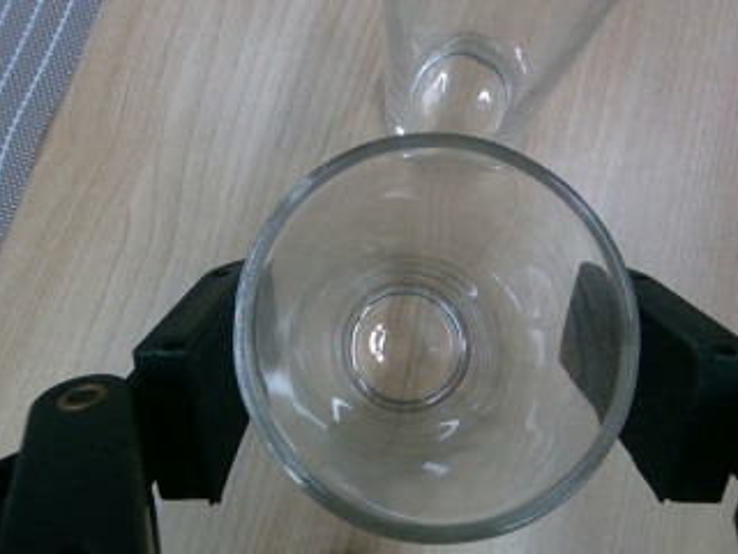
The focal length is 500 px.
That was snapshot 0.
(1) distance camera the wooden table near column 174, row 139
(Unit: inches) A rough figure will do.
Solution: 8 in
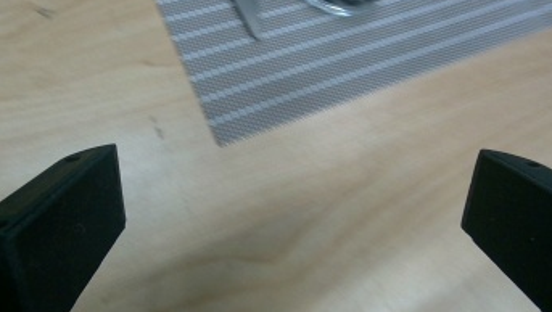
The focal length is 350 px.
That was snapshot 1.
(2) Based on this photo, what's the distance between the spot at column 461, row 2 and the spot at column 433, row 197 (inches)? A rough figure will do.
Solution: 5 in
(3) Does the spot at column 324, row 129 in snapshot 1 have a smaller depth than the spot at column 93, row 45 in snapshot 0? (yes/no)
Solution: yes
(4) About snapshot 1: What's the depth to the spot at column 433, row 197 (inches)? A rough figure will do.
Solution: 7 in
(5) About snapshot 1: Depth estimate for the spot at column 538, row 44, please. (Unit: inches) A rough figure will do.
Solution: 8 in
